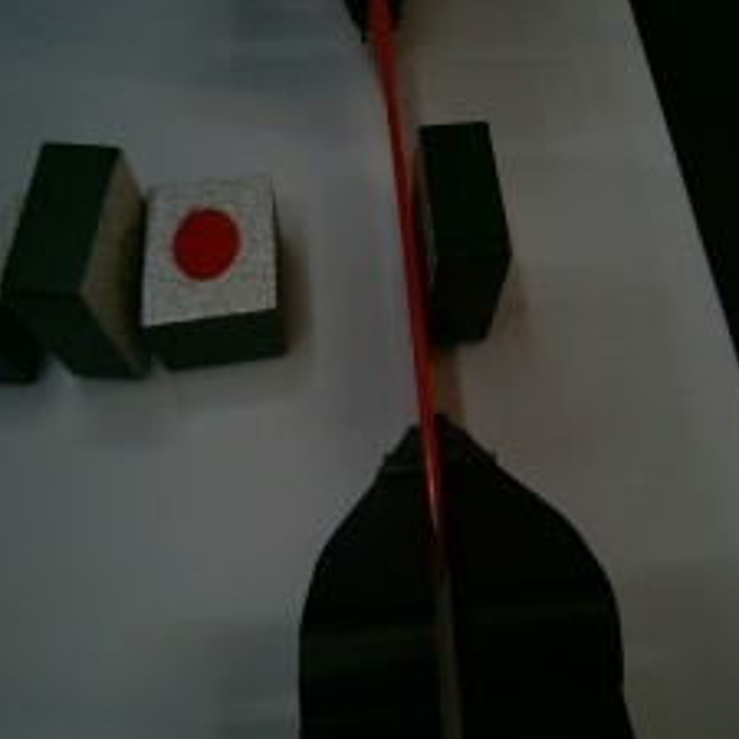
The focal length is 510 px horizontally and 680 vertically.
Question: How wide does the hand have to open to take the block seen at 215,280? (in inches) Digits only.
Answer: 1.2

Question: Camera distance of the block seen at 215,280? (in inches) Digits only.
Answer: 4.8

